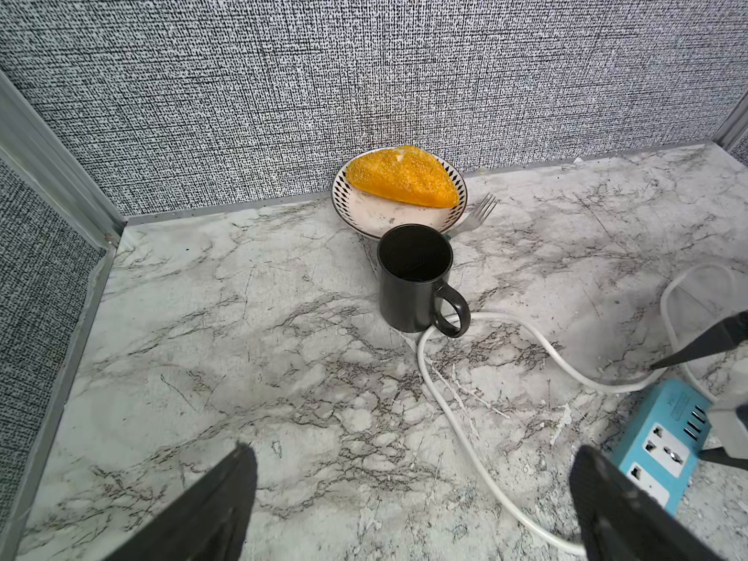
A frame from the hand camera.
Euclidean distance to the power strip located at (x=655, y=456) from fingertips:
31.6 centimetres
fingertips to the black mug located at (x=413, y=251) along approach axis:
28.6 centimetres
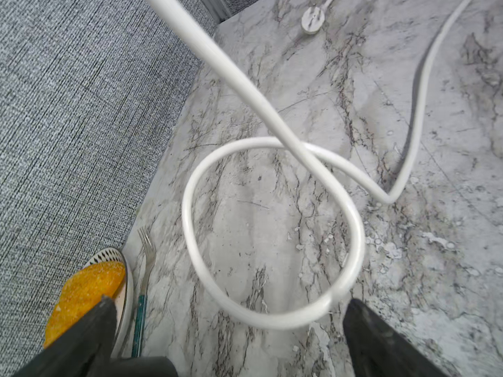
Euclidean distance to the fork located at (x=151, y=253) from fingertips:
32.7 centimetres
